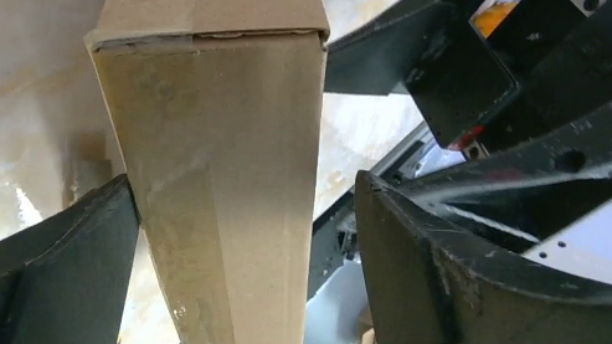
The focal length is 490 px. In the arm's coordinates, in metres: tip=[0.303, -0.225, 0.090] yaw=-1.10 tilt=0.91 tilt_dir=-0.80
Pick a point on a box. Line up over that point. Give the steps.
Box: at (206, 41)
Spot straight below the gripper: (245, 184)
Error right in the image ≈ -0.018 m
Error up in the image ≈ 0.057 m
Image right, in the arm's axes = (cos(yaw), sin(yaw)) = (cos(-1.10), sin(-1.10)) = (0.454, -0.891)
Image up, in the arm's axes = (-sin(yaw), cos(yaw)) = (0.891, 0.454)
Move = error right · image right + error up · image up = -0.018 · (0.454, -0.891) + 0.057 · (0.891, 0.454) = (0.043, 0.042) m
Target = tip + move = (0.303, -0.225) + (0.043, 0.042) = (0.346, -0.183) m
Distance to move = √(0.043² + 0.042²) = 0.060 m
Already lined up (within 0.02 m)? 0.060 ≥ 0.02, so no
